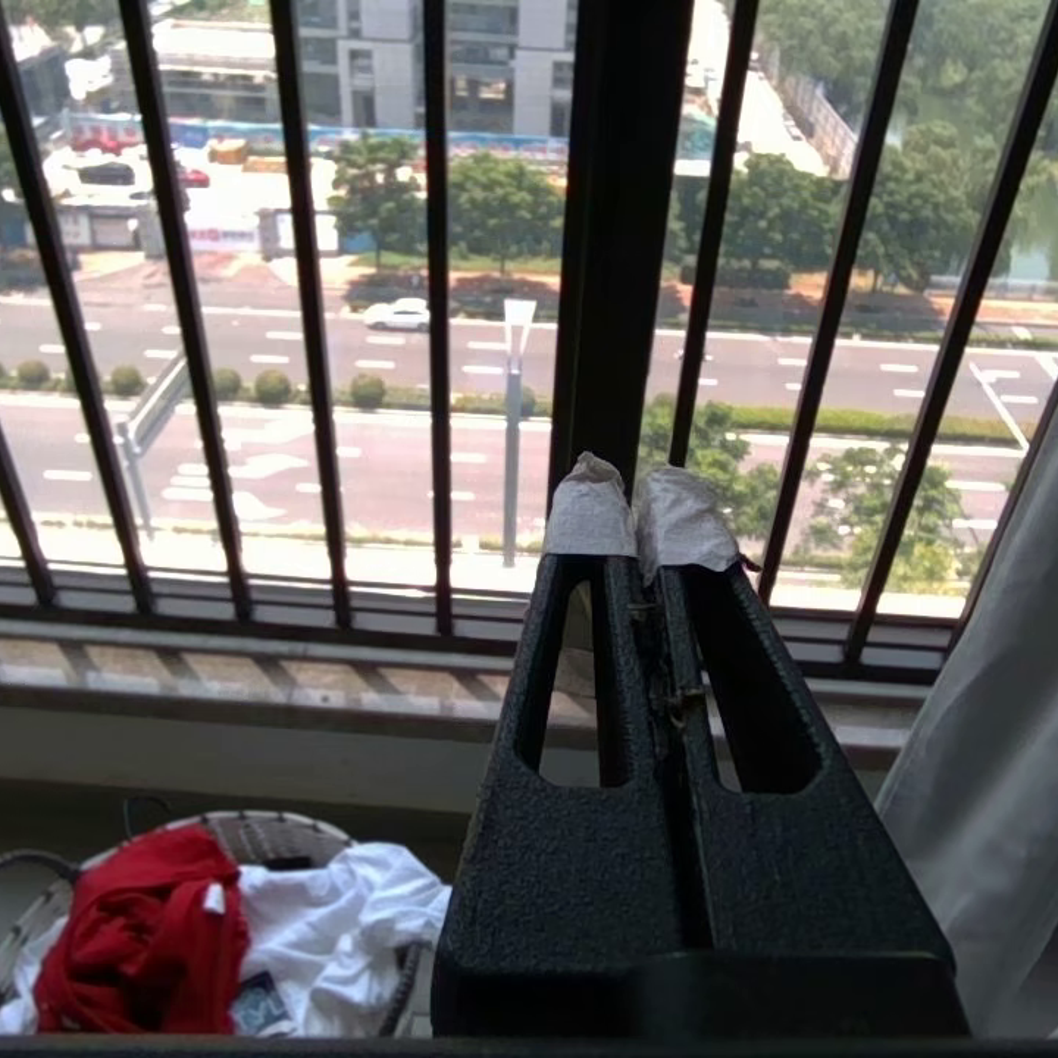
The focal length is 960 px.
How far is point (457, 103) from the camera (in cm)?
84.3
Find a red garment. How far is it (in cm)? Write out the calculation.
Location: (138, 974)
Edge pixels: (65, 928), (248, 930)
Span in the image = √((248 − 65)² + (930 − 928)²) = 183 px
Actual span ≈ 13.6 cm
Distance = focal length × actual span ÷ span in the image = 960 × 13.6 ÷ 183 = 71.3 cm
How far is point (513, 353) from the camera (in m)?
1.01
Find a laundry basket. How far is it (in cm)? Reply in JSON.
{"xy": [262, 835], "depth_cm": 91.7}
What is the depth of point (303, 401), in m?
1.05
